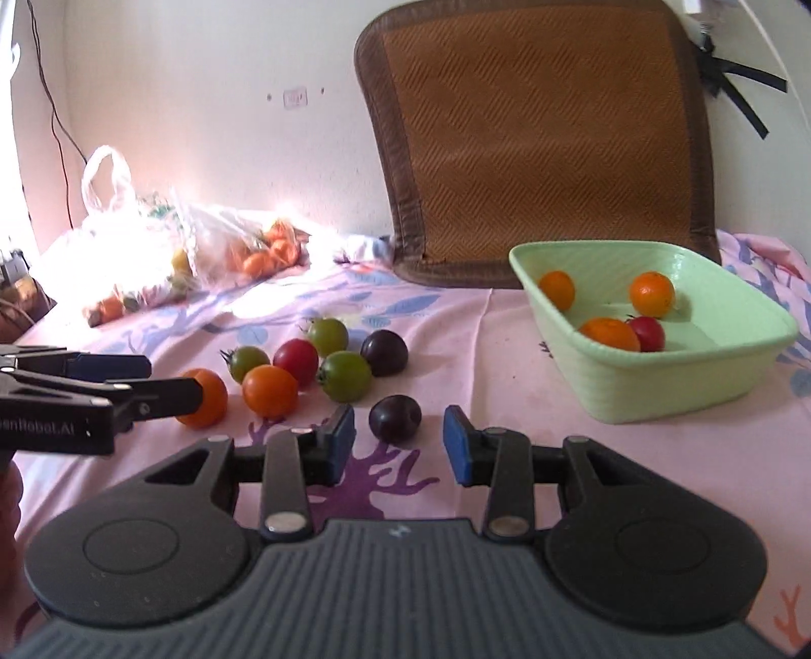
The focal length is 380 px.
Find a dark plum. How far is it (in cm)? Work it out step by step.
Location: (395, 418)
Edge pixels: (386, 443), (402, 394)
Size in the image = sqrt((402 - 386)^2 + (443 - 394)^2) = 52 px
True size ≈ 2.3 cm
Depth = focal length * true size / size in the image = 380 * 2.3 / 52 = 16.8 cm
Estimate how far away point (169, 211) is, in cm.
39.1
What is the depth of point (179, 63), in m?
0.365
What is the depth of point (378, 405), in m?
0.166
